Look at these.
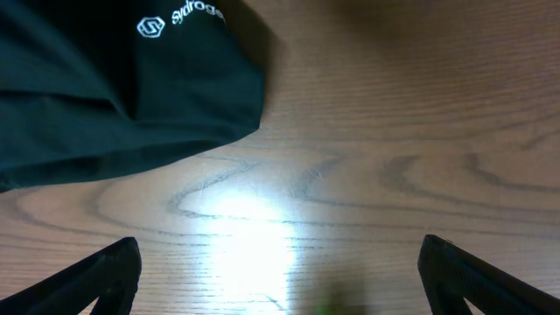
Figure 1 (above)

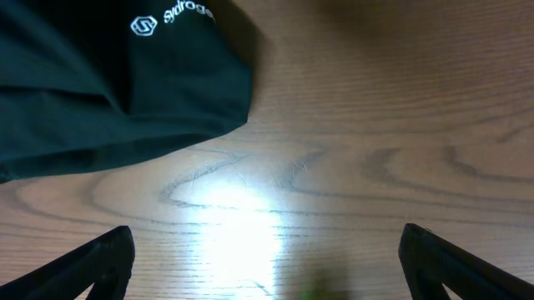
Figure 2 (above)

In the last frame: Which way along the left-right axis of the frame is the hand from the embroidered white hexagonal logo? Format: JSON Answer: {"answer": "right"}
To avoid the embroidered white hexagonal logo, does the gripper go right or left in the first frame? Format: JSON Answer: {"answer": "right"}
